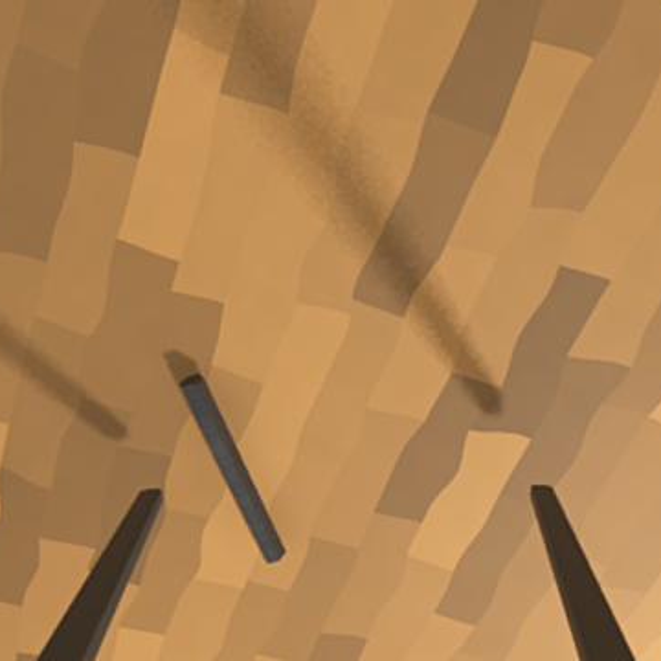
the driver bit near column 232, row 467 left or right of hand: left
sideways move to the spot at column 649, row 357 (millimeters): right: 71
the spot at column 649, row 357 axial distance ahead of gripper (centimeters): 1.3
